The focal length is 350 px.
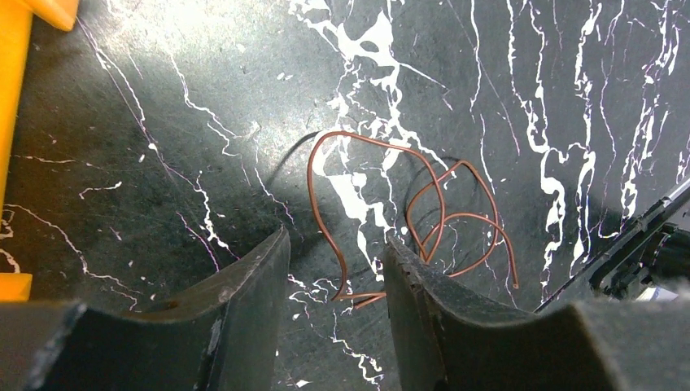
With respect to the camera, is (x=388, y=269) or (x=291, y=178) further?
(x=291, y=178)

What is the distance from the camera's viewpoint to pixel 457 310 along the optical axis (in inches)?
2.72

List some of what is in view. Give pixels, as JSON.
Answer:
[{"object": "thin brown cable", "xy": [443, 208]}]

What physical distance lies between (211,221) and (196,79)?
5.4 cm

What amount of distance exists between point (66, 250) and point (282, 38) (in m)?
0.11

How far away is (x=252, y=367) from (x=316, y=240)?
0.276 feet

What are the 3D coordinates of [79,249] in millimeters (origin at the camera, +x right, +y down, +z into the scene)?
(-91, 18, 121)

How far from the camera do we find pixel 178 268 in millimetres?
140

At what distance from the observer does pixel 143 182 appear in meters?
0.12

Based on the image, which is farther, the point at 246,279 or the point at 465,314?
the point at 246,279

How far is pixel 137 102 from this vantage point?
11.8 cm

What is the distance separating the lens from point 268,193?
0.15m

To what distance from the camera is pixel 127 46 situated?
0.11 m

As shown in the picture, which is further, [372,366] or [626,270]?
[626,270]

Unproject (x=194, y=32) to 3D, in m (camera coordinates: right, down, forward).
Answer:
(-0.050, -0.057, 0.120)

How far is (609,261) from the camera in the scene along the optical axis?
0.33 m

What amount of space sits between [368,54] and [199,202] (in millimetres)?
95

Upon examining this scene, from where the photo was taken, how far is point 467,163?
0.20 meters
